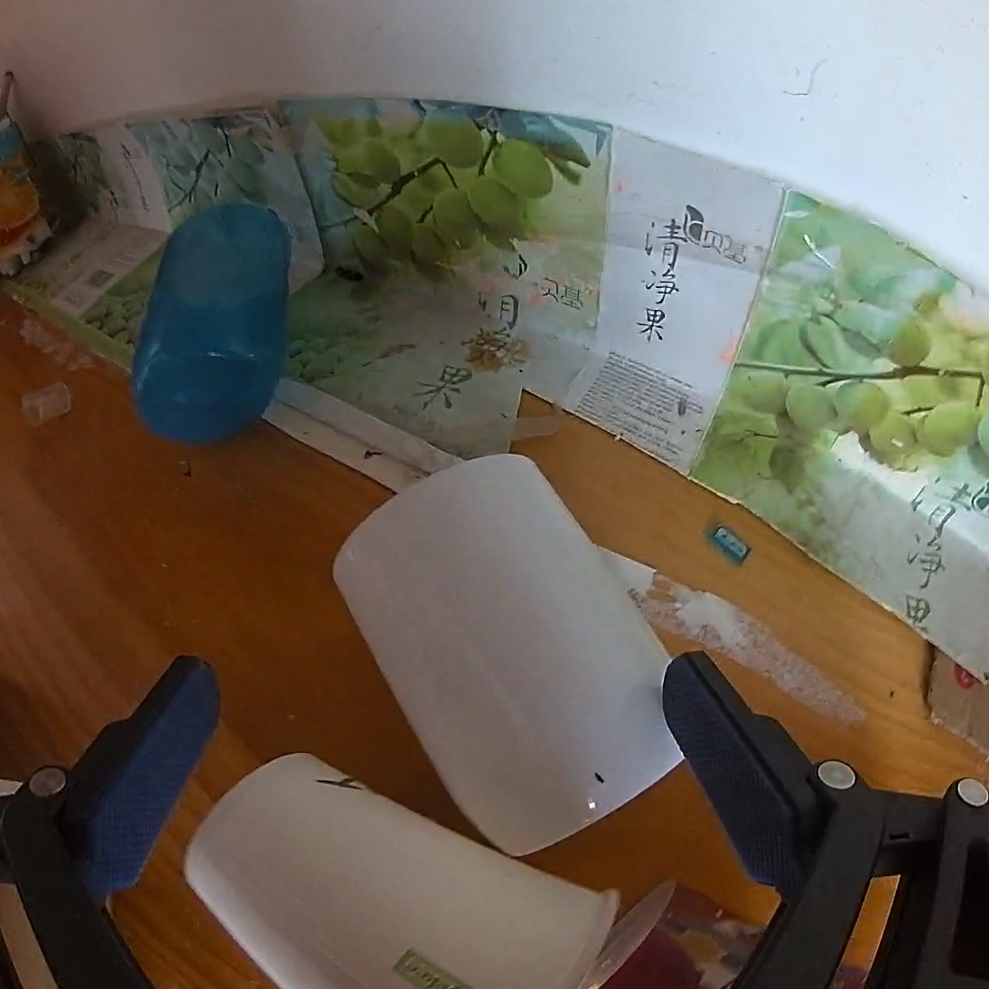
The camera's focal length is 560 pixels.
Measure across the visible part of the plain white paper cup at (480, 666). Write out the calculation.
True span ≈ 6.2 cm
Edge pixels: (403, 712), (620, 585)
Span in pixels = √((620 - 403)² + (712 - 585)²) = 251 px
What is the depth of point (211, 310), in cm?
18.8
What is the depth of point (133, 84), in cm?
22.5
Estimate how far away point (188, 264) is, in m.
0.202
